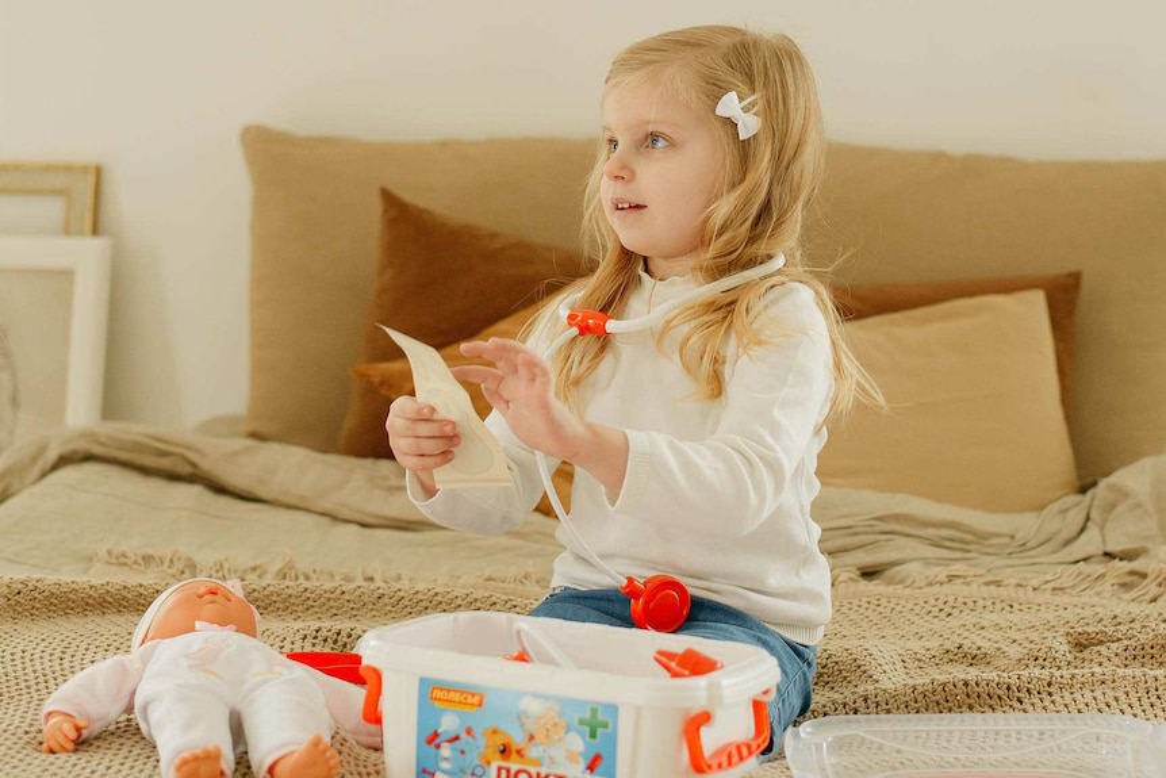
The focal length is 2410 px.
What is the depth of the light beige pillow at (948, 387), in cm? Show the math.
Endpoints: (819, 461), (1076, 463)
Physical size ≈ 27.2 cm
Apparent size = √((1076 − 819)² + (463 − 461)²) = 257 px
Distance = focal length × physical size / apparent size = 2410 × 27.2 / 257 = 255.1 cm
